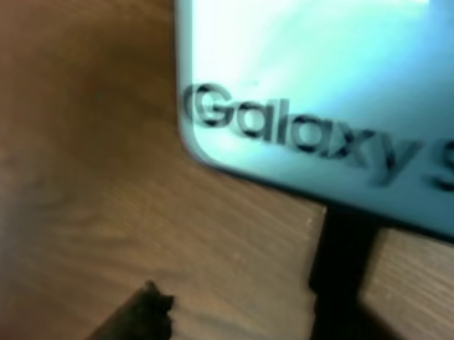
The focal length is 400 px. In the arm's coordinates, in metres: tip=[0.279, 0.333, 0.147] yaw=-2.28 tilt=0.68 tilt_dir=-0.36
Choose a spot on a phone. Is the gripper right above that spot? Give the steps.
Phone: pixel (417, 76)
Where the gripper would land: (324, 271)
Offset right in the picture ≈ 0.035 m
Offset up in the picture ≈ 0.039 m
Picture right, in the arm's axes = (cos(yaw), sin(yaw)) = (cos(-2.28), sin(-2.28)) = (-0.651, -0.759)
Picture up, in the arm's axes = (-sin(yaw), cos(yaw)) = (0.759, -0.651)
Move = offset right * picture right + offset up * picture up = 0.035 * (-0.651, -0.759) + 0.039 * (0.759, -0.651) = (0.007, -0.052) m
Target = tip + move = (0.279, 0.333) + (0.007, -0.052) = (0.286, 0.281) m
Distance to move = sqrt(0.007^2 + (-0.052)^2) = 0.052 m
Lined up (within 0.02 m)? 0.052 >= 0.02, so no
